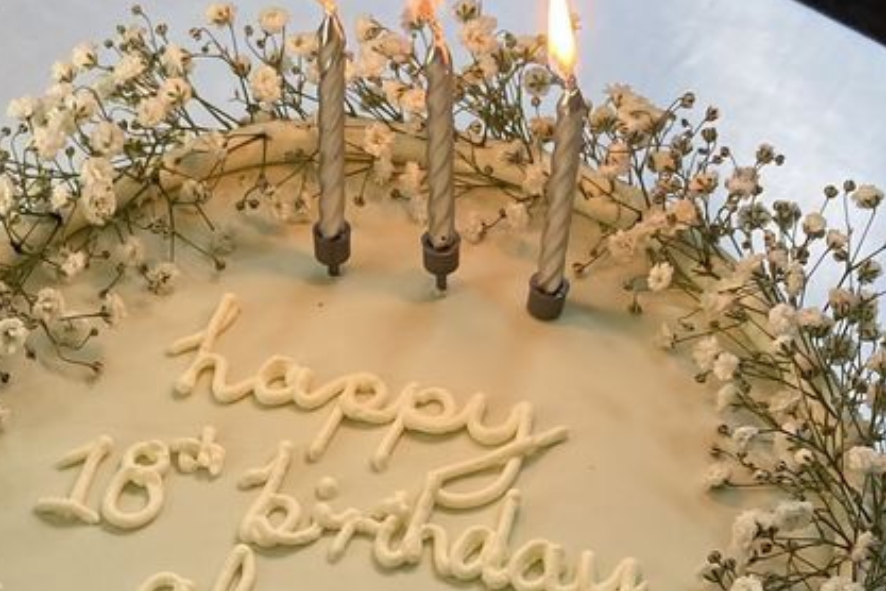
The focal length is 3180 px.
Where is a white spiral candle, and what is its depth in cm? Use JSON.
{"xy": [330, 122], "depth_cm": 68.5}
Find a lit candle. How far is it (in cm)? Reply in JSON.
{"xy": [436, 73], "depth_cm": 66.4}
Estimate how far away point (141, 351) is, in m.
0.696
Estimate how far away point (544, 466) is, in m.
0.670
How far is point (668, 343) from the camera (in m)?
0.688
